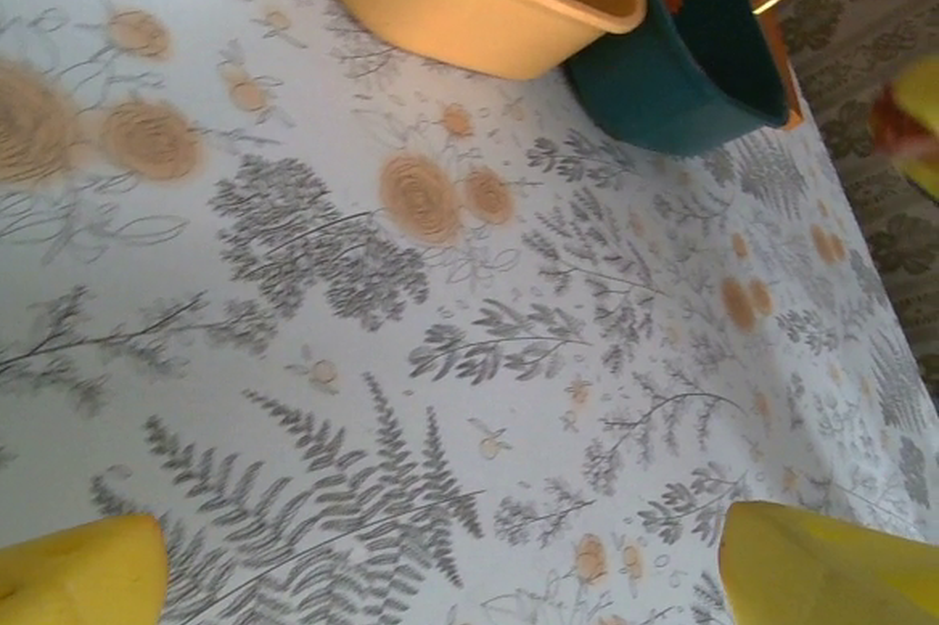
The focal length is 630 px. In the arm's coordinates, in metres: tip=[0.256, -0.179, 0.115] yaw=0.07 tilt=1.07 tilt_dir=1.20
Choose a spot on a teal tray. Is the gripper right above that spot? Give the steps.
Teal tray: at (687, 84)
Spot straight below the gripper: (210, 578)
Error right in the image ≈ 0.186 m
Error up in the image ≈ 0.235 m
Image right, in the arm's axes = (cos(yaw), sin(yaw)) = (cos(0.07), sin(0.07)) = (0.998, 0.070)
Image up, in the arm's axes = (-sin(yaw), cos(yaw)) = (-0.070, 0.998)
Move = error right * image right + error up * image up = 0.186 * (0.998, 0.070) + 0.235 * (-0.070, 0.998) = (0.169, 0.248) m
Target = tip + move = (0.256, -0.179) + (0.169, 0.248) = (0.425, 0.069) m
Length of the move = sqrt(0.169^2 + 0.248^2) = 0.300 m
Lined up (within 0.02 m)? 0.300 >= 0.02, so no
